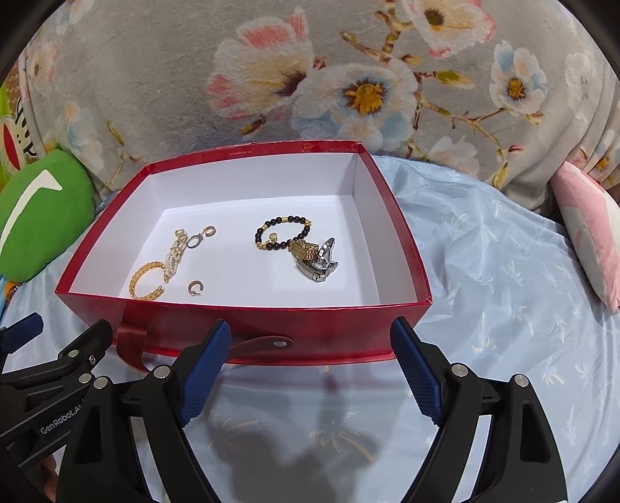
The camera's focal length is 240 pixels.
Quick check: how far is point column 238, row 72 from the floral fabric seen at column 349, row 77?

17.3 centimetres

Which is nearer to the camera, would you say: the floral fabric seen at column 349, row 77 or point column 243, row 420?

point column 243, row 420

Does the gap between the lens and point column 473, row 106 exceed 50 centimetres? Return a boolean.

false

